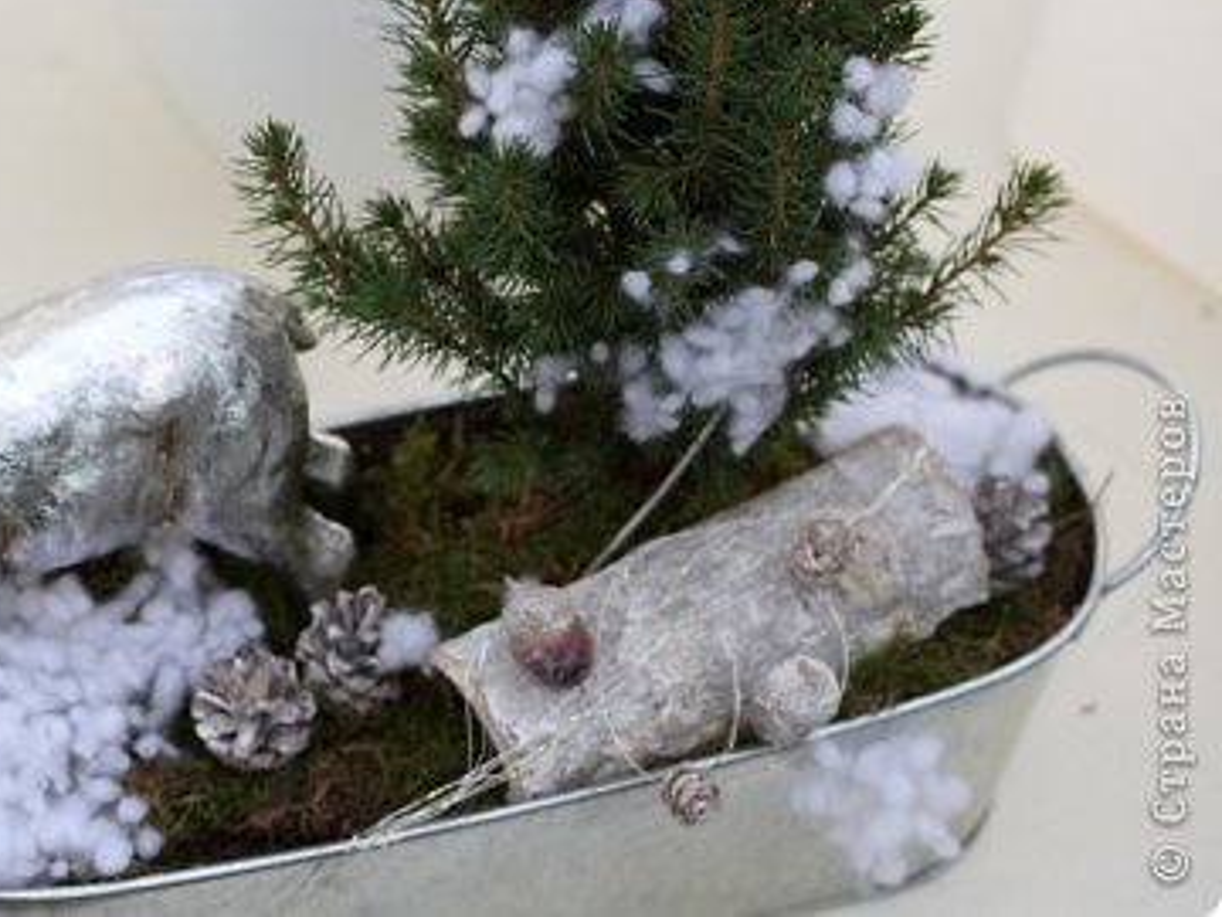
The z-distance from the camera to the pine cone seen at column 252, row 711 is eight hundred one millimetres.
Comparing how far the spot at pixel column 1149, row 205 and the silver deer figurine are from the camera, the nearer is the silver deer figurine.
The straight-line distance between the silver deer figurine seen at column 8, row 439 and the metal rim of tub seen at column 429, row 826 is one hundred forty-one millimetres.
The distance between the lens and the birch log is eight hundred twenty-one millimetres.
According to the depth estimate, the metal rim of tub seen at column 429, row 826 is seven hundred eighty-eight millimetres from the camera.
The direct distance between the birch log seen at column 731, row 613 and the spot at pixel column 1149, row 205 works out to three hundred twenty-seven millimetres.
